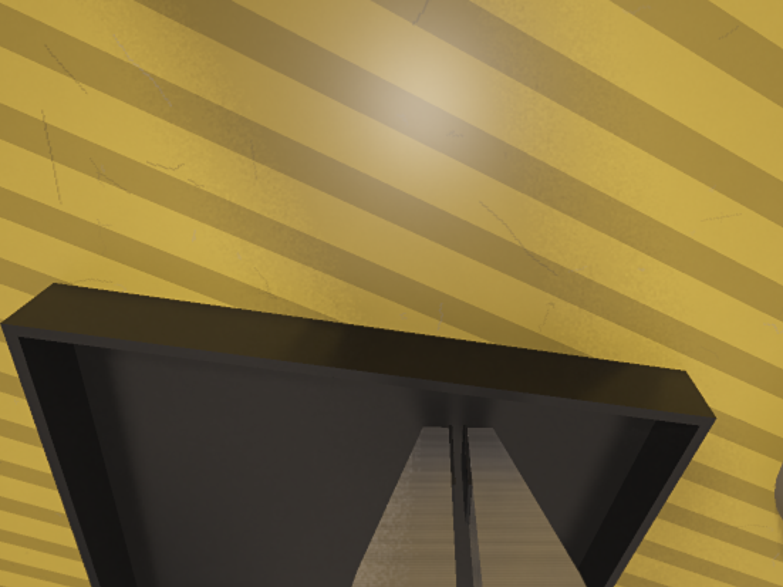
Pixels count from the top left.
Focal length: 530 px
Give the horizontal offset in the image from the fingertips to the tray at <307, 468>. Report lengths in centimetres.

5.0 centimetres left

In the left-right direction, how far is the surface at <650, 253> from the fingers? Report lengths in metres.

0.049 metres right

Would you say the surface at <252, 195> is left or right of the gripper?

Left

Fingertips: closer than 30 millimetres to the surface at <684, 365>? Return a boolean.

False

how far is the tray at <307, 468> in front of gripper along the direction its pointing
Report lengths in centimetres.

~0.7 centimetres

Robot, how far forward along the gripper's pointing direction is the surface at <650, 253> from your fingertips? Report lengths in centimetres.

~0.5 centimetres

